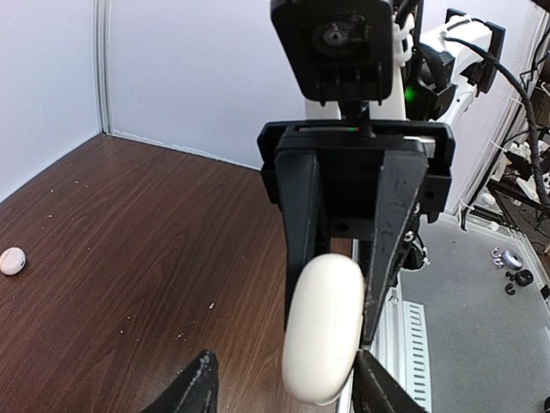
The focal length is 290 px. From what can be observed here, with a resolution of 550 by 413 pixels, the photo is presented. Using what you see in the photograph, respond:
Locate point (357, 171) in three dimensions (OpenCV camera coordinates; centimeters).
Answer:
(3.5, -2.1, 13.2)

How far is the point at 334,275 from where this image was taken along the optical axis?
0.089 m

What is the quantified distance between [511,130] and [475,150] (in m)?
0.103

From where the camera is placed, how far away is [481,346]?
36.1 cm

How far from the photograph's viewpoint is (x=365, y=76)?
8.7cm

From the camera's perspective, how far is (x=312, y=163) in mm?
124

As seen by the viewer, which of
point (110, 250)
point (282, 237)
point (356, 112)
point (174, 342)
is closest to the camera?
point (356, 112)

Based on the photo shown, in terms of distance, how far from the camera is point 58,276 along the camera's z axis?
334 millimetres

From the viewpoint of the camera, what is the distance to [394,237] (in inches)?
4.06

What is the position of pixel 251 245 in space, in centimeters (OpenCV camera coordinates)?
(-5.1, 4.9, 46.6)

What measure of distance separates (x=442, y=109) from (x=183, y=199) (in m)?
0.454

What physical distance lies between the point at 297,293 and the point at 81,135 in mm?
818

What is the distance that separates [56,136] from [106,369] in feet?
1.955

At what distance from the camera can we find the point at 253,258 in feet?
1.456

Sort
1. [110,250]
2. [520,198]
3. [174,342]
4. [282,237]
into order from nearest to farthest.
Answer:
[174,342], [110,250], [282,237], [520,198]

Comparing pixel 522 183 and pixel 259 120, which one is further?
pixel 522 183

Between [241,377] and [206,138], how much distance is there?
1.887ft

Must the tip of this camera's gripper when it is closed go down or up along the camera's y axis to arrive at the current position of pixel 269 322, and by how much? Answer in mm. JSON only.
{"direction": "down", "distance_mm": 87}

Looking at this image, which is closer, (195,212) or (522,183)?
(195,212)

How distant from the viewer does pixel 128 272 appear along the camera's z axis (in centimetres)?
37.5

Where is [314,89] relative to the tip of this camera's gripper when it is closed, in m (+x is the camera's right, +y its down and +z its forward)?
(0.010, -0.099, 0.006)

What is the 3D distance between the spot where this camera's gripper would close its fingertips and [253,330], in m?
0.273

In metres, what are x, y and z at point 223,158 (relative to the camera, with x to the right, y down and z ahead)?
(-0.149, -0.144, 0.717)

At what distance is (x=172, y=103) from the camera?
0.664 m

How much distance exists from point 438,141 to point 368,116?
3.7 cm

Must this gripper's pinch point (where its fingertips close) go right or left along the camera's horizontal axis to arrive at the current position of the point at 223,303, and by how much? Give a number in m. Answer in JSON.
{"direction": "left", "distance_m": 0.081}

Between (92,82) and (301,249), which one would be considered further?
(92,82)
